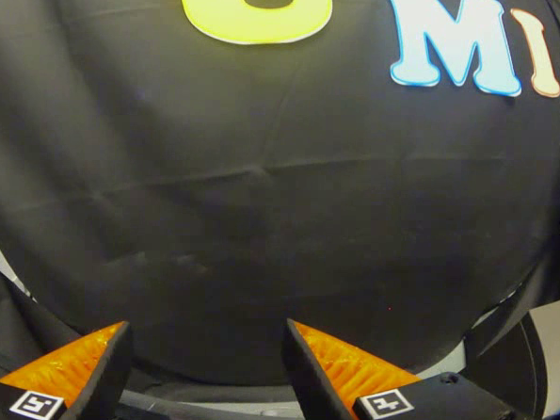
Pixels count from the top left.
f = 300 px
> In this picture, how far from the camera is the spot at (328, 169), in cm?
60.0 centimetres
> If I'm looking through this camera, how far away is the spot at (381, 250), in cm?
70.0 centimetres
> Of the spot at (303, 398) and the spot at (233, 189), which sits deeper in the scene?
the spot at (233, 189)
> Quick one: depth of the spot at (352, 97), in cm?
53.8 centimetres
> The spot at (303, 398) is how far from the spot at (233, 189), in cm?
50.7 centimetres
> What's the spatial distance between the spot at (174, 185) and the spot at (378, 73), in cm?
47.6 centimetres
